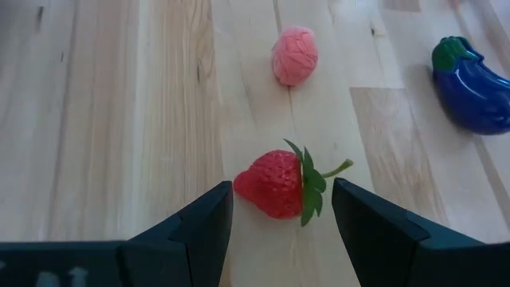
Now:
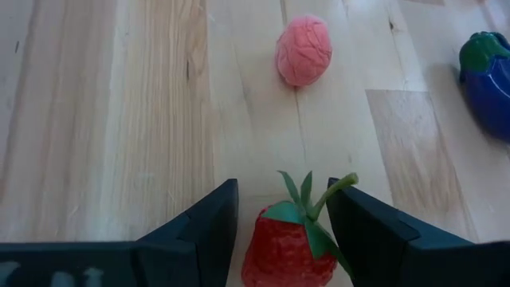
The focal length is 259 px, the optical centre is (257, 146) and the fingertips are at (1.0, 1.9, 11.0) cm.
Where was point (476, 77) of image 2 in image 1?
[446, 76]
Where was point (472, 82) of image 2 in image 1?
[442, 80]
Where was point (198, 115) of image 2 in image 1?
[208, 111]
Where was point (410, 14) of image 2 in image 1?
[390, 21]
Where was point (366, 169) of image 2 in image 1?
[349, 154]
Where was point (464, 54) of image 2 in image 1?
[435, 56]
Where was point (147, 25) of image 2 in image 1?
[164, 36]
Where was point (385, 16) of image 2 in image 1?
[367, 23]
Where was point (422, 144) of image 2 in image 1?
[399, 134]
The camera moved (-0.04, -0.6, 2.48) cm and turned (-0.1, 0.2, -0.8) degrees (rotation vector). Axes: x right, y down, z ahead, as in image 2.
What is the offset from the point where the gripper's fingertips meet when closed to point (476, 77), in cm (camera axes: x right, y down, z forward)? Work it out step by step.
Same point in image 1: (446, 76)
Lens distortion: small
Without the rotation = (446, 76) rotated by (0.1, -0.2, 0.8) degrees = (446, 78)
Disparity in x = 446 - 476 = -30 px
Pixels from centre = 446 - 257 = 189 px
Depth = (focal length × move right - pixels from centre × move ahead) / disparity = (259 × (-0.04) - 189 × 2.48) / (-30) = (-10.36 - 468.72) / (-30) = -479.08 / (-30) = 16.0 cm
Right of the camera ≈ 13.7 cm
Down from the camera ≈ -4.3 cm
From the fingertips = (right, down, depth) - fingertips = (13.7, -4.3, 16.0) - (1.0, 1.9, 11.0) = (12.7, -6.2, 5.0) cm
Between the fingers? no
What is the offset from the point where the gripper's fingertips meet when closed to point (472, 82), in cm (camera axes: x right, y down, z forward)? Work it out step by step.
Same point in image 1: (442, 80)
Lens distortion: small
Without the rotation = (442, 80) rotated by (0.1, -0.2, 0.8) degrees = (442, 82)
Disparity in x = 442 - 472 = -30 px
Pixels from centre = 442 - 257 = 185 px
Depth = (focal length × move right - pixels from centre × move ahead) / disparity = (259 × (-0.04) - 185 × 2.48) / (-30) = (-10.36 - 458.8) / (-30) = -469.16 / (-30) = 15.6 cm
Right of the camera ≈ 13.1 cm
Down from the camera ≈ -3.9 cm
From the fingertips = (right, down, depth) - fingertips = (13.1, -3.9, 15.6) - (1.0, 1.9, 11.0) = (12.1, -5.8, 4.6) cm
Between the fingers? no
